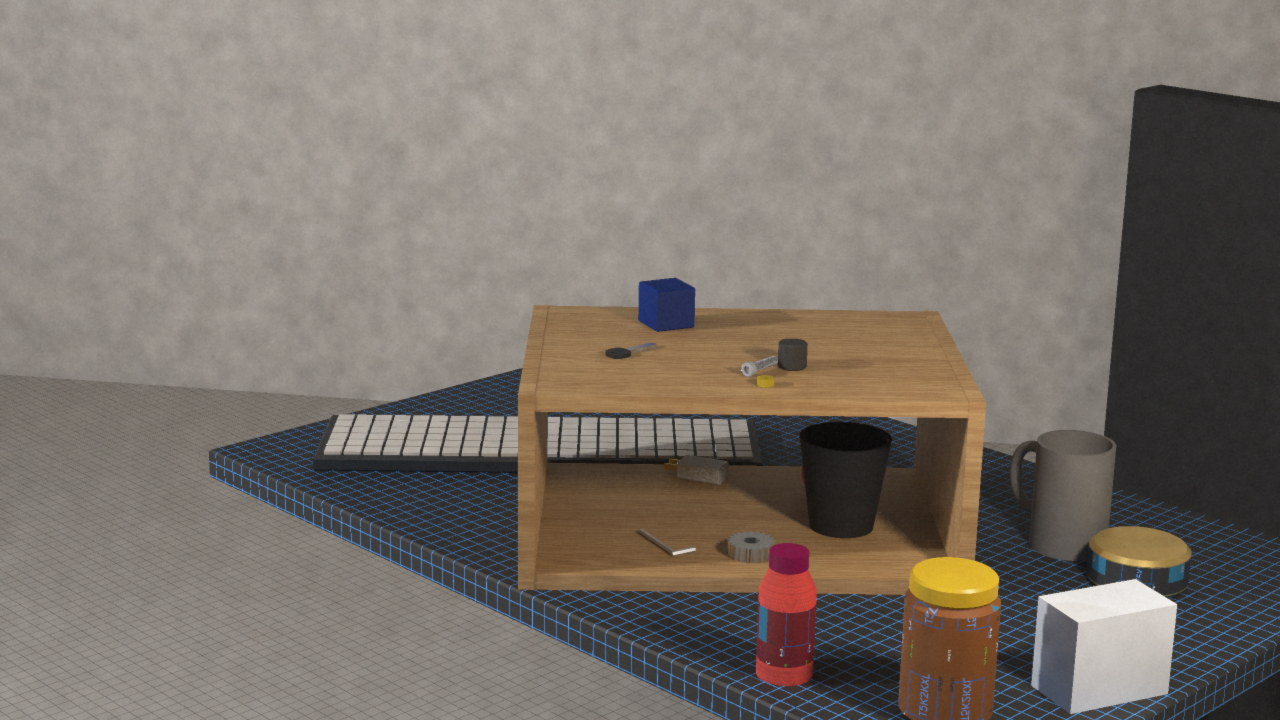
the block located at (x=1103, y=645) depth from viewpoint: 1.5 m
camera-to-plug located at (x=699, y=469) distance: 1.9 m
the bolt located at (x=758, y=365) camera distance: 1.7 m
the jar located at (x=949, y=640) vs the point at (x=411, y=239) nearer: the jar located at (x=949, y=640)
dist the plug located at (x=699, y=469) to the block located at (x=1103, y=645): 0.5 m
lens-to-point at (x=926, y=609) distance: 1.4 m
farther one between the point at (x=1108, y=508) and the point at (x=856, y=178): the point at (x=856, y=178)
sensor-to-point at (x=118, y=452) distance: 4.3 m
